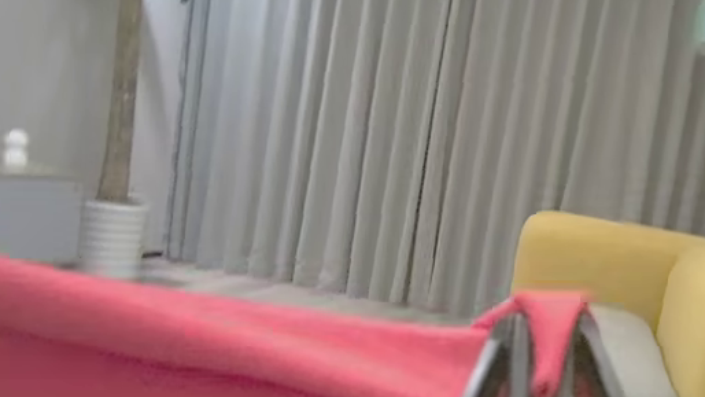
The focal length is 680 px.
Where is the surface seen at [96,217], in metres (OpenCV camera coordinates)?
(-1.038, 0.097, 3.212)

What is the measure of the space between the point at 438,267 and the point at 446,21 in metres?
1.248

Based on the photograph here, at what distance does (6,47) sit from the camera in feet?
9.945

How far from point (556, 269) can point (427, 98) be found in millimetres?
1368

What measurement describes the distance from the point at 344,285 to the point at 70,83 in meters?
1.508

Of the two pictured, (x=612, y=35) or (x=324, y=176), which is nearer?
(x=612, y=35)

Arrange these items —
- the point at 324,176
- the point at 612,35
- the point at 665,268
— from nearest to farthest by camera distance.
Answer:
the point at 665,268 → the point at 612,35 → the point at 324,176

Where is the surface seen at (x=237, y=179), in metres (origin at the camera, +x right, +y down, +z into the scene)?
(-0.581, -0.090, 3.927)

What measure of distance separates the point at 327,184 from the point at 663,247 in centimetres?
191.9

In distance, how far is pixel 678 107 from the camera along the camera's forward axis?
313.4 centimetres

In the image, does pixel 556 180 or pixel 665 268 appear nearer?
pixel 665 268

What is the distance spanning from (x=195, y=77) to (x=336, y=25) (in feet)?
2.683

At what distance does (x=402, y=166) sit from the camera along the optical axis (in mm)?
3618

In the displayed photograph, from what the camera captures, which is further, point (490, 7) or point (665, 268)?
point (490, 7)

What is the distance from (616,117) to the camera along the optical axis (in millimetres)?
3238

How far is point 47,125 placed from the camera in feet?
10.696

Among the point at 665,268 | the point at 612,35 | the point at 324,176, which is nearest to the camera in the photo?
the point at 665,268

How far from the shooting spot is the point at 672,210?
314.0 centimetres

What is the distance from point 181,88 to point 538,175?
195.1 cm

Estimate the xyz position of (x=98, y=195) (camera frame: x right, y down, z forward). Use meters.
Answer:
(-1.075, 0.005, 3.359)

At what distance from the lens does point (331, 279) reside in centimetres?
375.7

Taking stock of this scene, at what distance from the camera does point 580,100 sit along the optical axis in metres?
3.298

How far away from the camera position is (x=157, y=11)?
3767 mm
